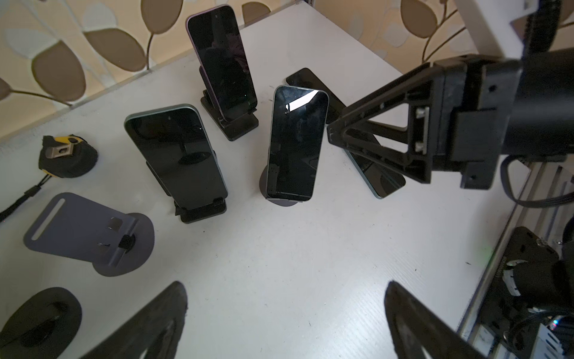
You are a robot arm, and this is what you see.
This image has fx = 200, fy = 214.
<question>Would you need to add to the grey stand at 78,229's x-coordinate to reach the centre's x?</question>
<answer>Yes.</answer>
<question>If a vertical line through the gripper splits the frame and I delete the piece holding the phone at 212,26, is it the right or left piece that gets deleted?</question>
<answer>Left.</answer>
